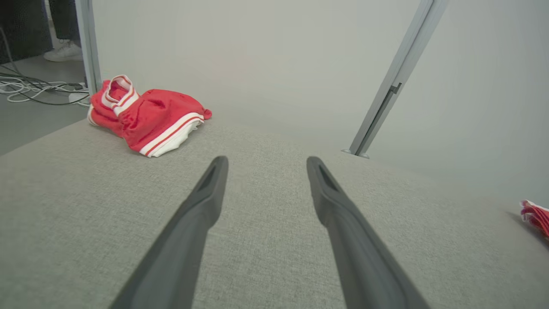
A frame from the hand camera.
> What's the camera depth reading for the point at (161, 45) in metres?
approximately 0.691 m
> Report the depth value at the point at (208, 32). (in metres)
approximately 0.650 m
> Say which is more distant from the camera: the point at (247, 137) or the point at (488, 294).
the point at (247, 137)
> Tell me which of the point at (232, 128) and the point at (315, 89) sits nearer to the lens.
the point at (232, 128)
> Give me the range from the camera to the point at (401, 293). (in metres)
approximately 0.050 m
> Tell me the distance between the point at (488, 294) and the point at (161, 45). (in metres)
approximately 0.933 m
